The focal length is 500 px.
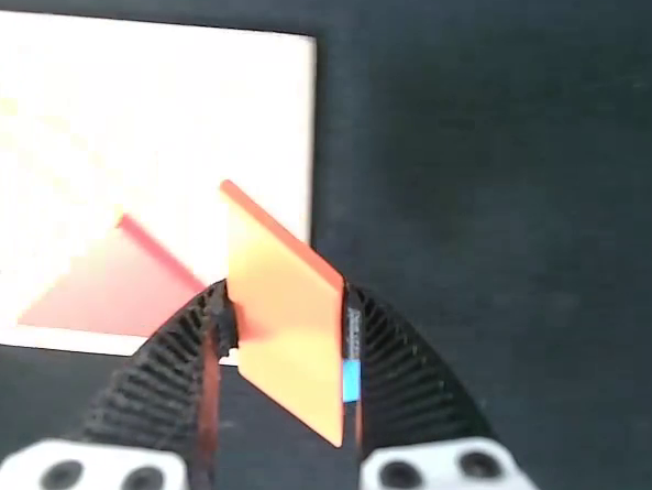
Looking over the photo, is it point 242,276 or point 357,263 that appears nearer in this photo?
point 242,276

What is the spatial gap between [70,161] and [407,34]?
0.116 metres

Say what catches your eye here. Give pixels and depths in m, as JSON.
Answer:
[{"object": "red triangle", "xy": [109, 289], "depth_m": 0.190}, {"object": "tray", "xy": [186, 107], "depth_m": 0.157}]

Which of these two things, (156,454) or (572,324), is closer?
(156,454)

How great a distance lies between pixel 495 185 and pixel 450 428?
0.105 metres

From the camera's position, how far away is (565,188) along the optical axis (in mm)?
172

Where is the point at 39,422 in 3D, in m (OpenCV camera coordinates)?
(-0.134, 0.082, 0.232)

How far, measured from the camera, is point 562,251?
7.24 inches

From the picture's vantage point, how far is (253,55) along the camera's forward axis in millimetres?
148

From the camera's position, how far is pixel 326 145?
0.538 ft

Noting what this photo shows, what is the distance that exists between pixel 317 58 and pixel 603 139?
95mm

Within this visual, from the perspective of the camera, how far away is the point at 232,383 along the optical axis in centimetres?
21.8

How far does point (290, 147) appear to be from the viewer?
162 mm

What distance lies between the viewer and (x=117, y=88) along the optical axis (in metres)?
0.154

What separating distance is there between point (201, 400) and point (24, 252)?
12.7 centimetres

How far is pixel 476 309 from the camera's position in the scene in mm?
197

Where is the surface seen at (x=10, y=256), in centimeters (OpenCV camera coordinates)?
(-11.7, 0.4, 18.2)

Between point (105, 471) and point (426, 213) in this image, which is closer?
point (105, 471)
